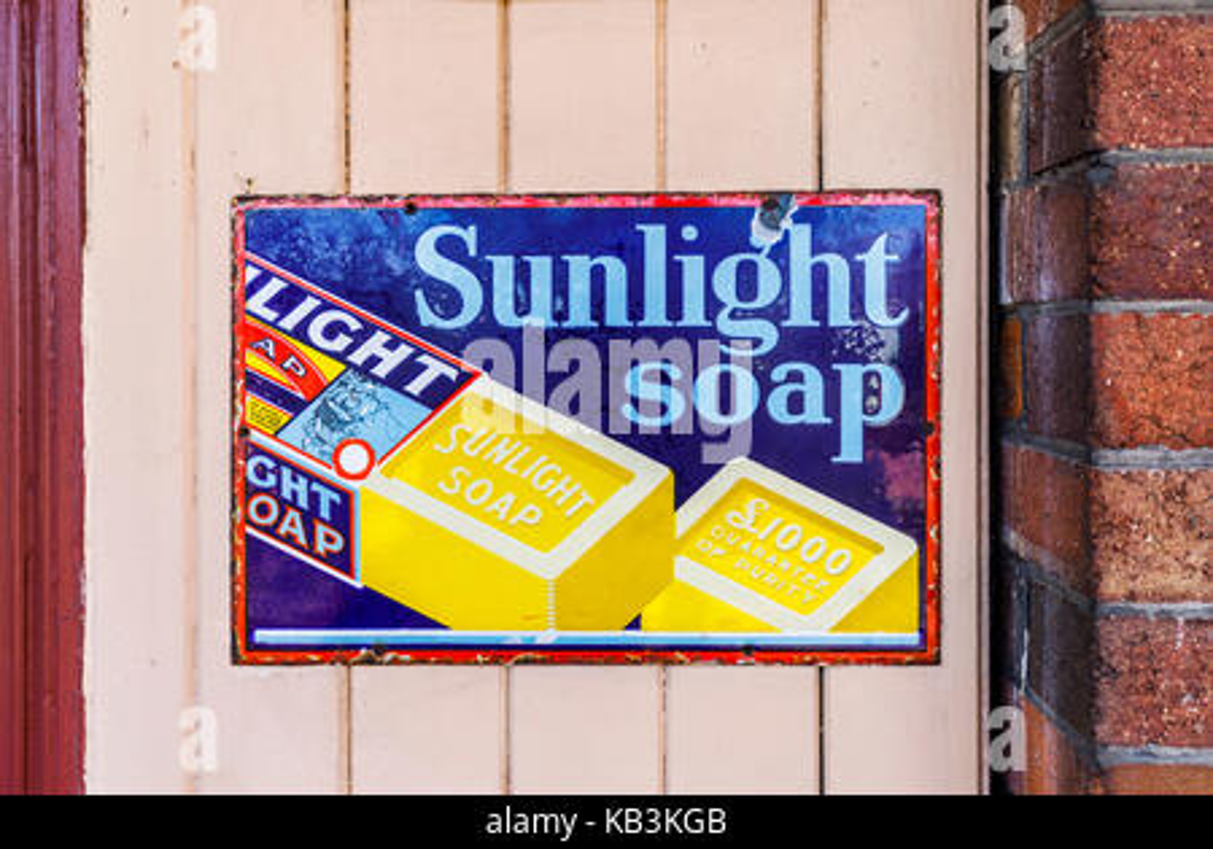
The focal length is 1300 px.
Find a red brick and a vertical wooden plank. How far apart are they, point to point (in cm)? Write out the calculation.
Red brick: at (1049, 513), depth ≈ 74.0 cm
Vertical wooden plank: at (586, 731), depth ≈ 81.6 cm
Difference in the image plane ≈ 30.0 cm
Depth difference = 81.6 - 74.0 = 7.6 cm
Straight-line distance = √(difference in the image plane² + depth difference²) = √(30.0² + 7.6²) = 30.9 cm
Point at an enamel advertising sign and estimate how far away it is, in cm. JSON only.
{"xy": [588, 429], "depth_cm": 80.4}
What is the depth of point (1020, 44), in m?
0.781
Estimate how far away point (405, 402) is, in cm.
80.7
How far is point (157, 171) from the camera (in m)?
0.810
